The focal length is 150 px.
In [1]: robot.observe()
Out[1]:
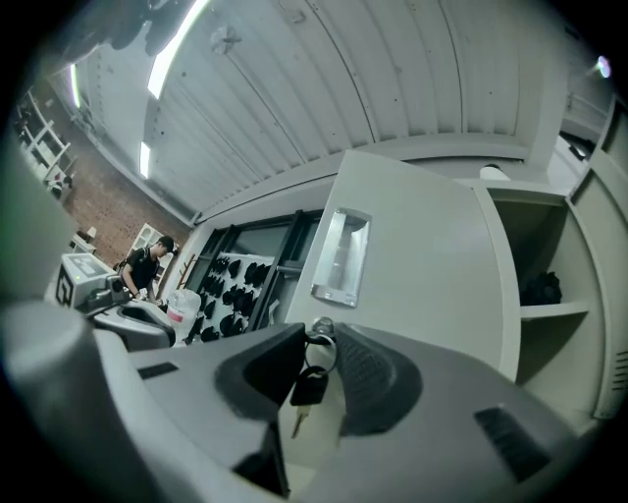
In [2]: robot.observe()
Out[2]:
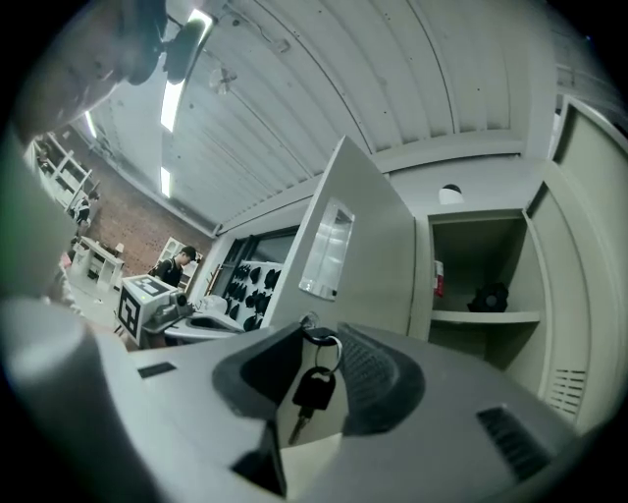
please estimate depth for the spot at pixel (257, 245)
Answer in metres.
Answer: 2.86
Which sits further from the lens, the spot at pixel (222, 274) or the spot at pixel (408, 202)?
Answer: spot at pixel (222, 274)
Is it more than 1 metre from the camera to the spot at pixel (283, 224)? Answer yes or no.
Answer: Yes.
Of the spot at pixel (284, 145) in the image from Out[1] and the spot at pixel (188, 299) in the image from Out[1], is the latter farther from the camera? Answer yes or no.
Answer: No.
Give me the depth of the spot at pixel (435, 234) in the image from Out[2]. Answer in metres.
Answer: 0.34
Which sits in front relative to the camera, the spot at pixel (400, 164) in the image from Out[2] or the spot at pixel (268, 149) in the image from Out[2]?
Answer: spot at pixel (400, 164) in the image from Out[2]
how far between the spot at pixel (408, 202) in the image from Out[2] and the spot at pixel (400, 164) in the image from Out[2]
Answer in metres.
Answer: 0.38
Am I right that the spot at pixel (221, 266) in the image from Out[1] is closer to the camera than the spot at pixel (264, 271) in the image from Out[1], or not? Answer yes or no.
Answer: No.
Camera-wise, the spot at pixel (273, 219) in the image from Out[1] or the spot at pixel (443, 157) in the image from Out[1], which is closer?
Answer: spot at pixel (443, 157) in the image from Out[1]
